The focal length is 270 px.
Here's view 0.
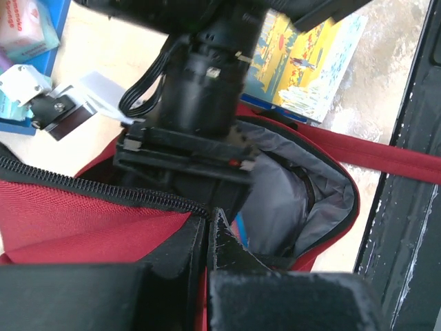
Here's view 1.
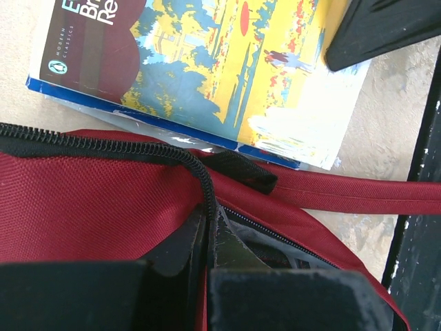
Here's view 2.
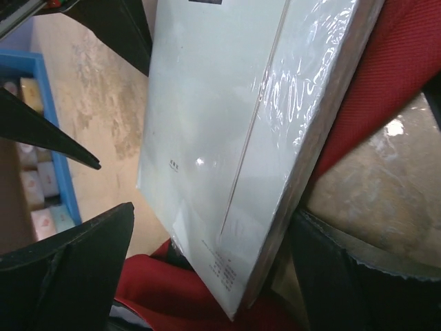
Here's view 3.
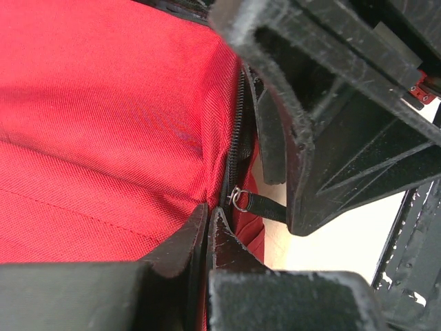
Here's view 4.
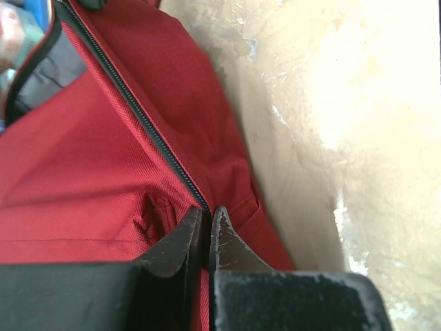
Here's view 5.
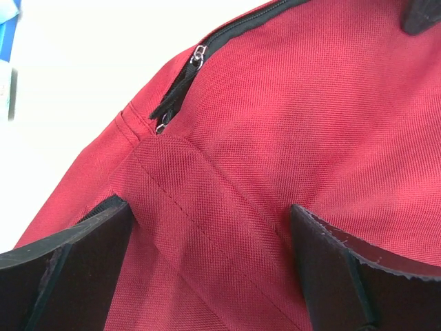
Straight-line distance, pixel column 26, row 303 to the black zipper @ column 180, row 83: 132 millimetres.
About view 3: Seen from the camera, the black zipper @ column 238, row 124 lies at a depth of 146 millimetres.
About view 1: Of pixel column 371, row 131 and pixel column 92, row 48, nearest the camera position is pixel column 92, row 48.
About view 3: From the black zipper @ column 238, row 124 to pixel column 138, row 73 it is 102 millimetres.
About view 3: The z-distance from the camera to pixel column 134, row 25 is 209 millimetres.
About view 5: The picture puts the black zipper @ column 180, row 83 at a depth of 164 millimetres.
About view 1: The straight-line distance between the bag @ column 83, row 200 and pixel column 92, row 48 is 89 millimetres.
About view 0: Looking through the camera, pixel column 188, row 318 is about 60 millimetres away.
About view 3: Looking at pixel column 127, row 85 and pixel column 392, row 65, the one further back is pixel column 127, row 85.
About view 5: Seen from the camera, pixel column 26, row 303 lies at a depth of 68 millimetres.
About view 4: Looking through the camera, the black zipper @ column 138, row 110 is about 142 millimetres away.
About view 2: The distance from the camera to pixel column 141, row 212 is 295 millimetres.
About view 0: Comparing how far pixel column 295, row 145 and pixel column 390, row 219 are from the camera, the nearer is pixel column 295, row 145.
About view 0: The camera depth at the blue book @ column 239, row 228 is 370 millimetres.
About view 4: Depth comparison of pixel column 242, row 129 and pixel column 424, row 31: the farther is pixel column 242, row 129.
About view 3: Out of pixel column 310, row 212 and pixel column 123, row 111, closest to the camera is pixel column 310, row 212.
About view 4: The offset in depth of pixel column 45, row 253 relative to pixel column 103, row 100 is -31 millimetres.
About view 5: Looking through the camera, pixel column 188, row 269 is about 135 millimetres away.
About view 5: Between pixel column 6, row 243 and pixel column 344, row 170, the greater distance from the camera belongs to pixel column 6, row 243.
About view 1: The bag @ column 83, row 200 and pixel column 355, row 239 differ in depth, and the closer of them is the bag @ column 83, row 200.
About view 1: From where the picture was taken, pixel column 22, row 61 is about 219 millimetres away.
